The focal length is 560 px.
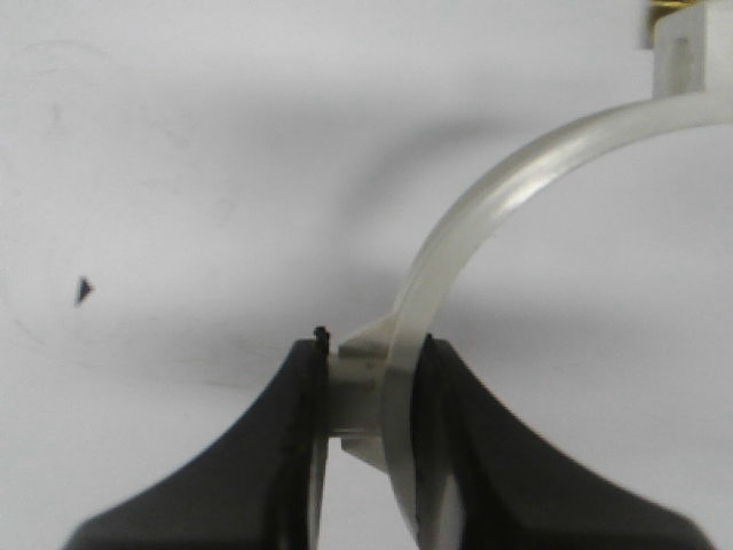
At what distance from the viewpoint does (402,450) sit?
0.121 meters

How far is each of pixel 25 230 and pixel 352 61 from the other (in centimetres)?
11.8

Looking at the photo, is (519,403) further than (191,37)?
Yes

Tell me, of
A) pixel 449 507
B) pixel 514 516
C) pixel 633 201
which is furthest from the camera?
pixel 633 201

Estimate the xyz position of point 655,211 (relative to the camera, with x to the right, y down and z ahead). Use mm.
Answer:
(102, -14, 200)

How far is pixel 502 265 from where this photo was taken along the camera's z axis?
19.8cm

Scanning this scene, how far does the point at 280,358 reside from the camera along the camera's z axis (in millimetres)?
195

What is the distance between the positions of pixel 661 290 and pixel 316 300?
125mm

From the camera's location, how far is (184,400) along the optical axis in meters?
0.194

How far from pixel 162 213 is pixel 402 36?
97 millimetres

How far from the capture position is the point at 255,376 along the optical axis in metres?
0.196

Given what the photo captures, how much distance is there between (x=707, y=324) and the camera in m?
0.209

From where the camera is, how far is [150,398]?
7.59 inches

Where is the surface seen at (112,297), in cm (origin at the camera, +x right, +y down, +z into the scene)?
(-8.4, 1.6, 18.6)

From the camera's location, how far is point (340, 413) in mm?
121

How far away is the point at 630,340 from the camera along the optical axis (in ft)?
0.680

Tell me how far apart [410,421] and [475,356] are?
3.47 inches

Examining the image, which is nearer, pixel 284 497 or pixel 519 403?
pixel 284 497

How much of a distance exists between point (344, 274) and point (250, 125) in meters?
0.058

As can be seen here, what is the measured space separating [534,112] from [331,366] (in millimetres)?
119

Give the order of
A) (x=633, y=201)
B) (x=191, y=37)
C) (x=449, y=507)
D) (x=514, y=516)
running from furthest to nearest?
(x=633, y=201), (x=191, y=37), (x=449, y=507), (x=514, y=516)

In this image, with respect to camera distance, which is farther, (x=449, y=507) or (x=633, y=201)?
(x=633, y=201)

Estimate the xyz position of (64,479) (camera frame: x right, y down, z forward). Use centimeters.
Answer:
(-10.4, 7.9, 19.4)
